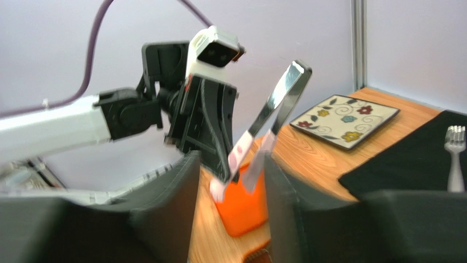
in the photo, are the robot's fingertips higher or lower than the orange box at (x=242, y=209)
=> higher
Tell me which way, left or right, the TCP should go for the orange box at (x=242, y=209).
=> right
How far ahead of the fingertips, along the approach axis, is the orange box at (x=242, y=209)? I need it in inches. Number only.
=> 4.5
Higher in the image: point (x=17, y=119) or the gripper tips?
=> point (x=17, y=119)
